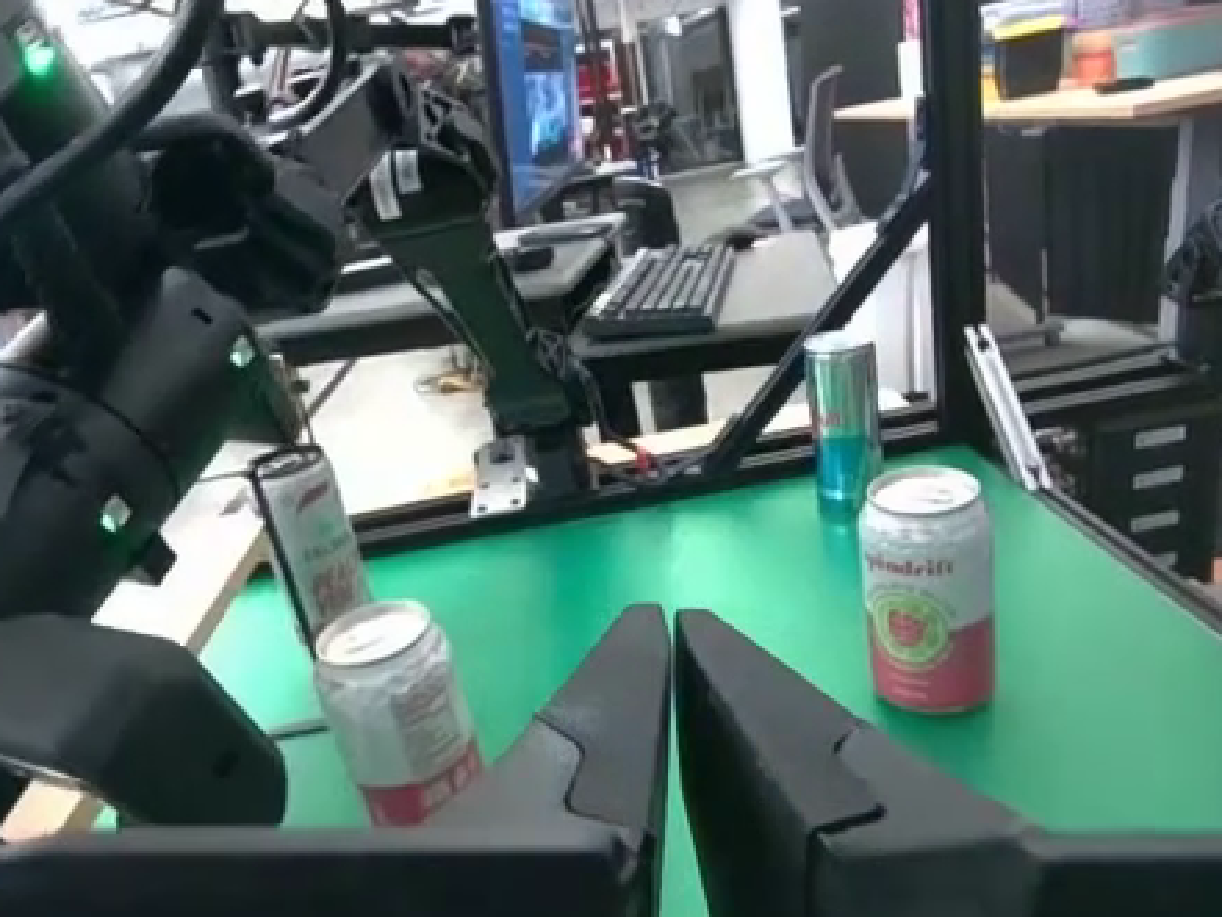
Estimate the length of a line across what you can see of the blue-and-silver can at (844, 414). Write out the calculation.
True size ≈ 14.1 cm
Endpoints: (838, 331), (852, 510)
Apparent size = √((852 − 838)² + (510 − 331)²) = 180 px
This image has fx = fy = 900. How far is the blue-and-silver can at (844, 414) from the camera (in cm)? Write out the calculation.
Depth = focal length × true size / apparent size = 900 × 14.1 / 180 = 70.5 cm
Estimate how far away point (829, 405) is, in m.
0.69
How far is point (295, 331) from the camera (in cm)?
118.6
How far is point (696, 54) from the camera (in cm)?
433.3
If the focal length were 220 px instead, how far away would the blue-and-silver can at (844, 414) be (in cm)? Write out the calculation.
Depth = focal length × true size / apparent size = 220 × 14.1 / 180 = 17.2 cm
